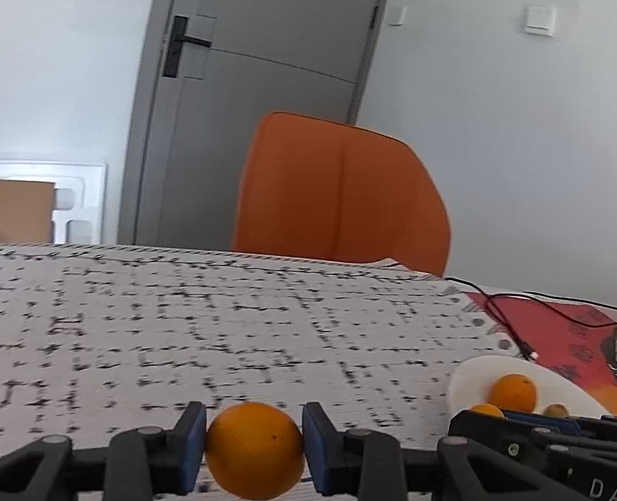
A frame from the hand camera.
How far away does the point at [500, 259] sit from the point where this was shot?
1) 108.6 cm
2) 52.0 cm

1

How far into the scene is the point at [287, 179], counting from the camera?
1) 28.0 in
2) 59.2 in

1

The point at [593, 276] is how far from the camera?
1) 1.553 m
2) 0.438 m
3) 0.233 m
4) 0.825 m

4

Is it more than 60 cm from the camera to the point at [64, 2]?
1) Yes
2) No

1

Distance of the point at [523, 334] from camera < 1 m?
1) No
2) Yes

2

